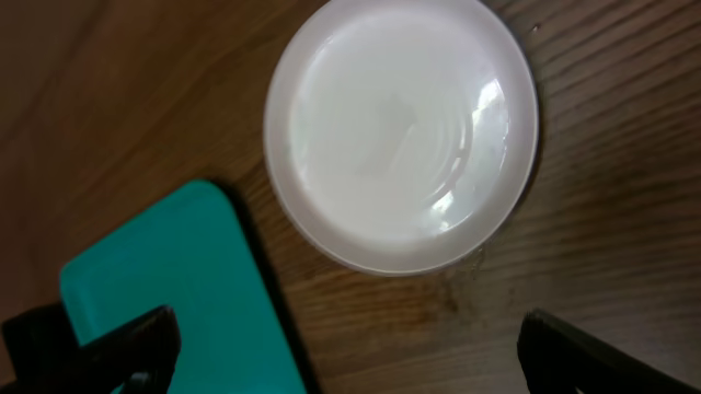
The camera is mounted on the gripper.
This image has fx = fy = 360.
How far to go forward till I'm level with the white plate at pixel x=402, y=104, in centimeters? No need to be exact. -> around 18 centimeters
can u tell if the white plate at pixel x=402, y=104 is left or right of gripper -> right
